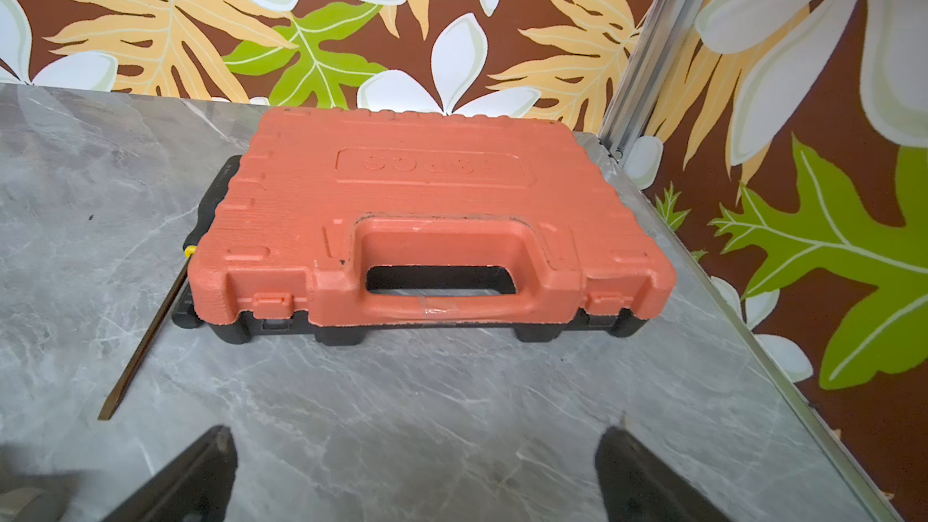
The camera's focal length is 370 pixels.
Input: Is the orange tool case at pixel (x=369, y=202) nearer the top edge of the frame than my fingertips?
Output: Yes.
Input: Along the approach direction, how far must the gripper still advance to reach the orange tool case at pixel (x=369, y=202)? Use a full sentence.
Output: For the fingertips to be even with the orange tool case at pixel (x=369, y=202), the arm must advance 151 millimeters.
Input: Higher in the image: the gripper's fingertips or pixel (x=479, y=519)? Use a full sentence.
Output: The gripper's fingertips are higher in the image.
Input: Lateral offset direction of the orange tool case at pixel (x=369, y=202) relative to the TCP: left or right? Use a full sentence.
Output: Horizontally, the orange tool case at pixel (x=369, y=202) is offset from the gripper to the left.
